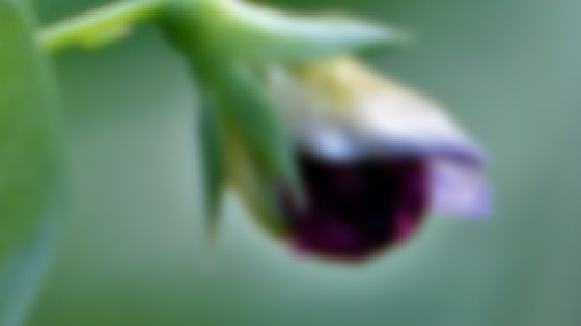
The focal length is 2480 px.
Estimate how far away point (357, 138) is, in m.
0.199
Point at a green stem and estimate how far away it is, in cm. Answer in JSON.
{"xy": [125, 15], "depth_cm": 19.4}
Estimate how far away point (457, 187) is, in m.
0.203
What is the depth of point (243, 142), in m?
0.201
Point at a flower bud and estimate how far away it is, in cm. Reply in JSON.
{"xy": [360, 163], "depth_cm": 19.9}
